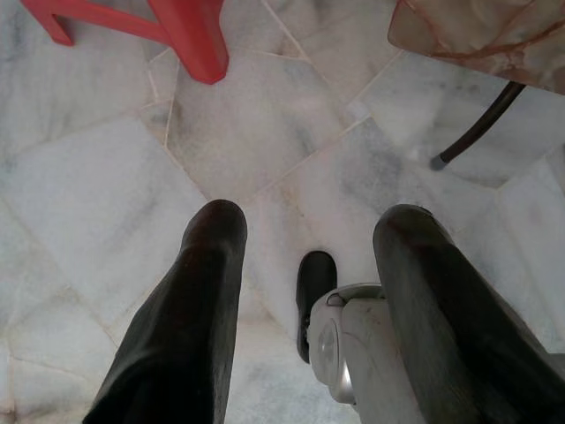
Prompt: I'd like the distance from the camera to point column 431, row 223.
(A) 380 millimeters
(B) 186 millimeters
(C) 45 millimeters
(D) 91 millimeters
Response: D

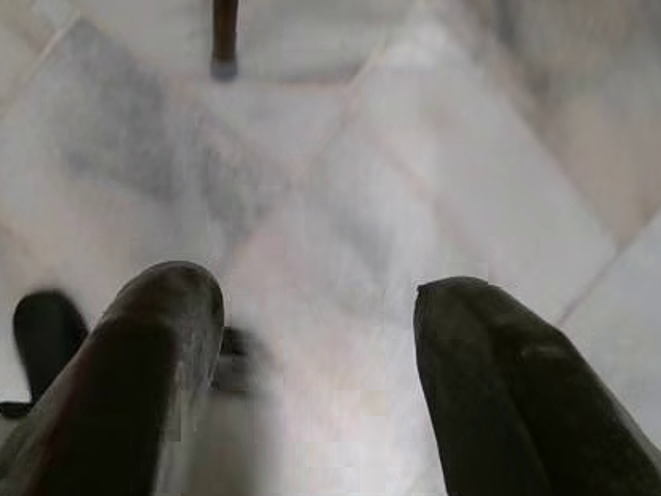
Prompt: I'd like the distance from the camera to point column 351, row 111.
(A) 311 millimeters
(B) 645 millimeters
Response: B

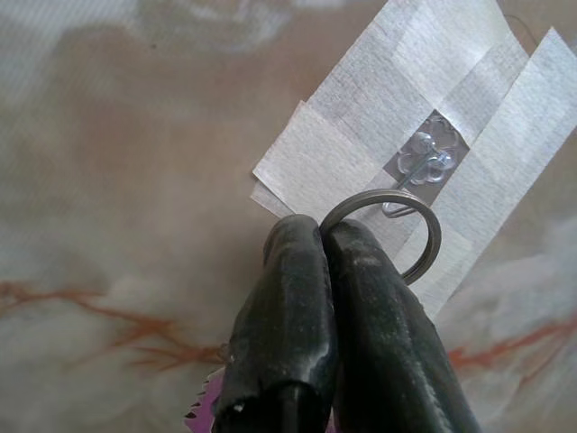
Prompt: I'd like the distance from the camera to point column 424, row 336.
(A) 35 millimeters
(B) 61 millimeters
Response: B

